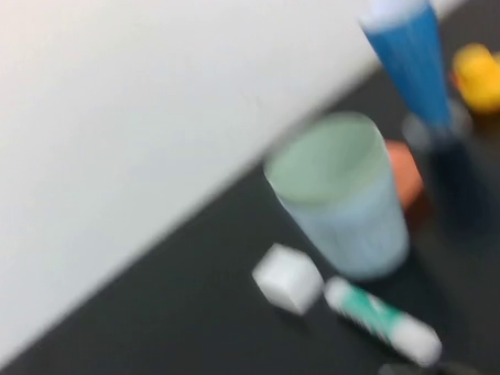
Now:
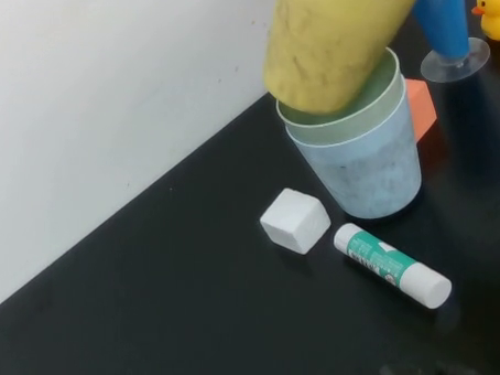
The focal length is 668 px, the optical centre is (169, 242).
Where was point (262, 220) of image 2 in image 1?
[257, 278]
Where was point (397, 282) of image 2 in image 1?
[389, 341]
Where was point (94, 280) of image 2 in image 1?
[95, 339]
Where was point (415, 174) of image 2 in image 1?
[401, 234]
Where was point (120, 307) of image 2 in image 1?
[121, 366]
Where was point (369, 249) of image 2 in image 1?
[361, 309]
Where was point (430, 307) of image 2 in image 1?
[422, 365]
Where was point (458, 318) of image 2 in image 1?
hidden
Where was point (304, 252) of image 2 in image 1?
[301, 313]
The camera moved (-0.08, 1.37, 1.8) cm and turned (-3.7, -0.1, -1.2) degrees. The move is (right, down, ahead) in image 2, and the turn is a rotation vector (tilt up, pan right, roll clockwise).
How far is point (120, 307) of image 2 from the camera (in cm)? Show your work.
Match in image 1: (121, 366)
Lens distortion: small
Corrected for the turn = (121, 366) rotated by (3.7, 0.1, 1.2) degrees = (121, 321)
Shift in y = 321 - 307 = 14 px
Pixels from centre = 321 - 242 = 79 px
Depth = (focal length * move down - pixels from centre * move ahead) / shift = (668 * 1.37 - 79 * 1.8) / 14 = (915.16 - 142.2) / 14 = 772.96 / 14 = 55.2 cm
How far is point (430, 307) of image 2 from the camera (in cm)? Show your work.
Match in image 1: (422, 365)
Lens distortion: small
Corrected for the turn = (422, 365) rotated by (3.7, 0.1, 1.2) degrees = (419, 326)
Shift in y = 326 - 307 = 19 px
Pixels from centre = 326 - 242 = 84 px
Depth = (focal length * move down - pixels from centre * move ahead) / shift = (668 * 1.37 - 84 * 1.8) / 19 = (915.16 - 151.2) / 19 = 763.96 / 19 = 40.2 cm
